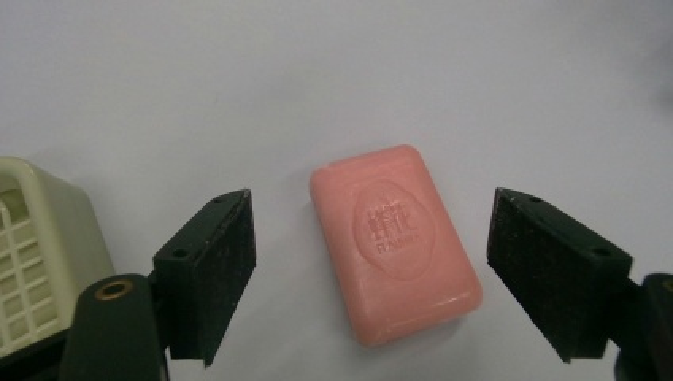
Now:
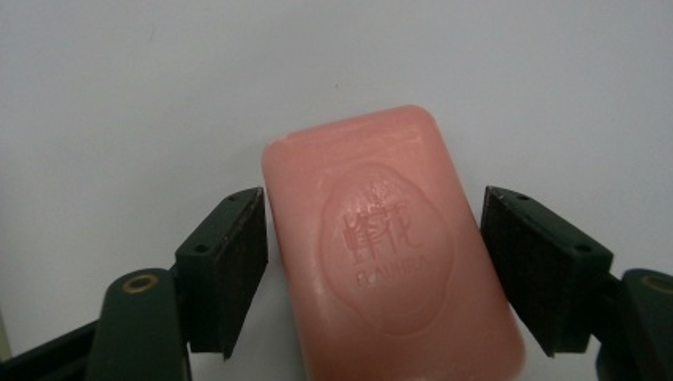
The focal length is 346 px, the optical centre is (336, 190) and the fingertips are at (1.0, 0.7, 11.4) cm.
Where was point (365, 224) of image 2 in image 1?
[381, 217]
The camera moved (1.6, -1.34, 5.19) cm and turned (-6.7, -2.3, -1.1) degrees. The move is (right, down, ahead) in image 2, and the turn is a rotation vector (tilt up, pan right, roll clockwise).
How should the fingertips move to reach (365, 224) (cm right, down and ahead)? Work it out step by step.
Same point in image 1: (381, 217)
Lens distortion: small
Corrected for the turn = (381, 217) rotated by (6.7, 2.3, 1.1) degrees = (395, 178)
Shift in y = 178 - 224 = -46 px
Pixels from centre = 178 - 190 = -12 px
Depth = (focal length * move down - pixels from centre * move ahead) / shift = (346 * (-1.34) - (-12) * 5.19) / (-46) = (-463.64 - (-62.28)) / (-46) = -401.36 / (-46) = 8.7 cm
Right of the camera = (x - centre x) * depth / focal length = (365 - 336) * 8.7 / 346 = 0.7 cm
Down from the camera = (y - centre y) * depth / focal length = (224 - 190) * 8.7 / 346 = 0.9 cm
Offset = (right, down, depth) - fingertips = (0.7, 0.9, 8.7) - (1.0, 0.7, 11.4) = (-0.3, 0.2, -2.7) cm
Is that point where the fingertips would close? maybe
